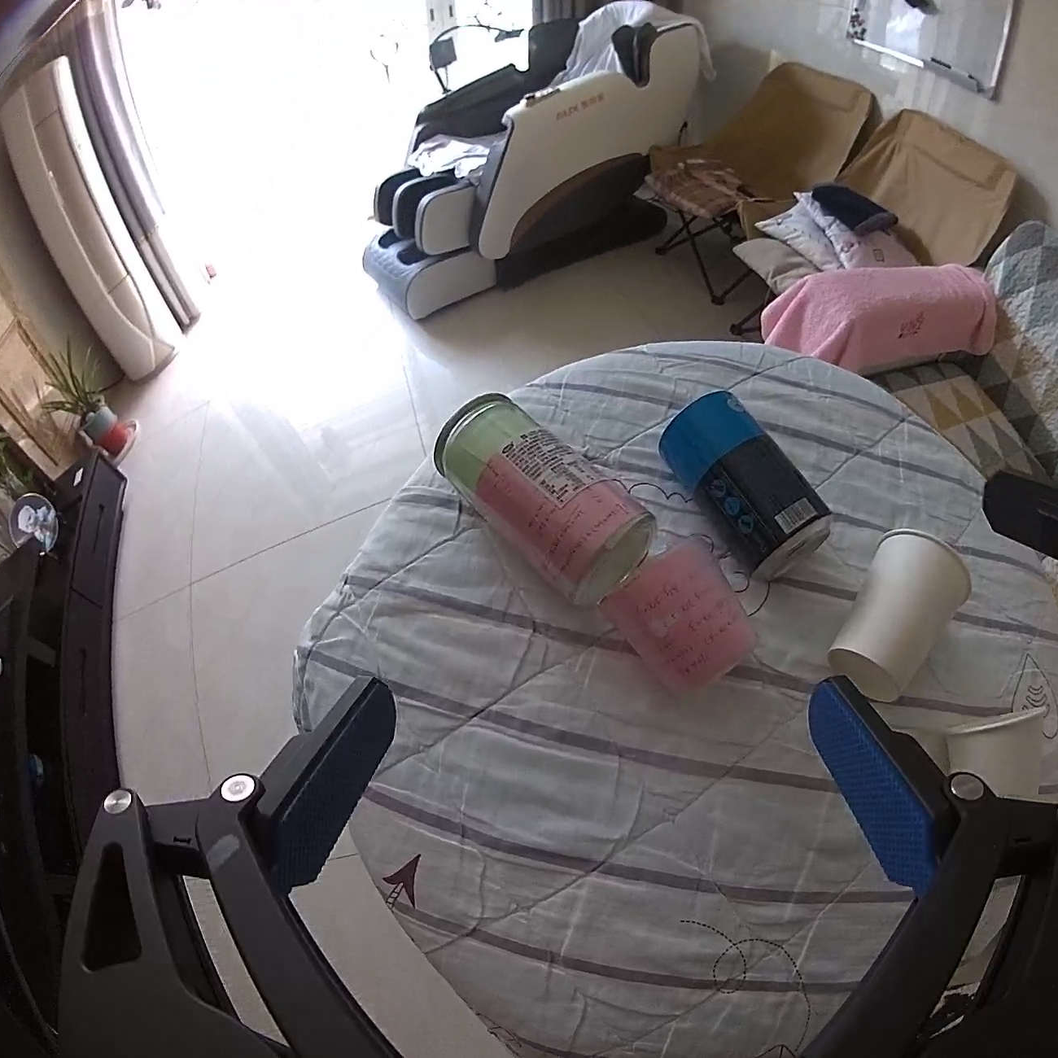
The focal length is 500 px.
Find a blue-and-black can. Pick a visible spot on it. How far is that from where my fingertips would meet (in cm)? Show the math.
Where the fingertips would meet: pixel (596, 666), depth ≈ 13.1 cm
Blue-and-black can: pixel (720, 453), depth ≈ 29.2 cm
Forward = object depth − fingertip depth = 29.2 − 13.1 = 16.1 cm
Right of the fingertips ≈ 7.4 cm
Down from the fingertips ≈ -8.4 cm
Distance = √(forward² + right² + down²) = √(16.1² + 7.4² + (-8.4)²) = 19.6 cm
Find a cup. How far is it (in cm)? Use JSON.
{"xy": [919, 582], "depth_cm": 24.7}
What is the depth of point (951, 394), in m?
0.898
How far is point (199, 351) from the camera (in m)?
1.569
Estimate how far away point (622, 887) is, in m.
0.221
